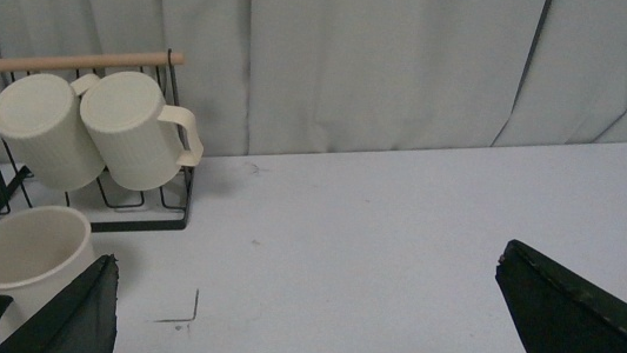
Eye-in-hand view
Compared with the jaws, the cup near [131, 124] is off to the left.
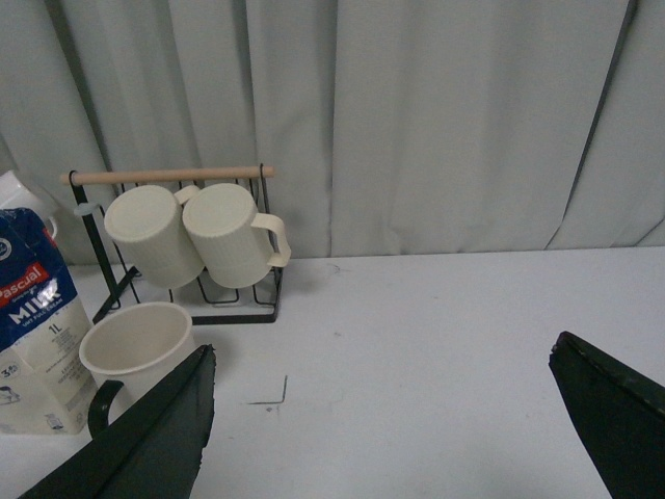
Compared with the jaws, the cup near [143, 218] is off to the left.
